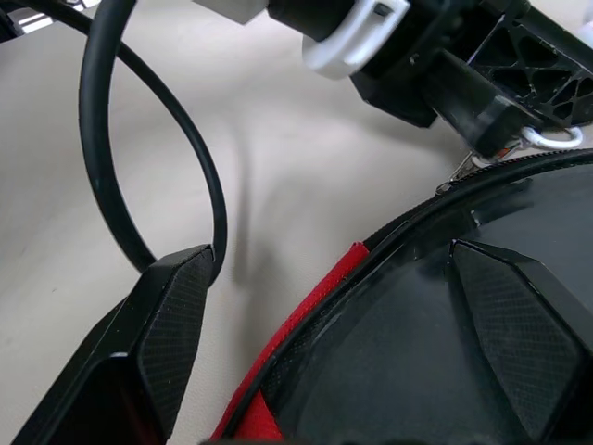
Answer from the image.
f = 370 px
pixel (523,38) distance to camera = 4 in.
true distance pixel (460,44) to pixel (443,293) = 3 in.
estimated 3D distance, pixel (556,372) to pixel (523,38) = 4 in.
depth to pixel (411,80) = 4 in.
pixel (460,44) camera depth = 4 in.
distance from camera to pixel (443,293) = 4 in.
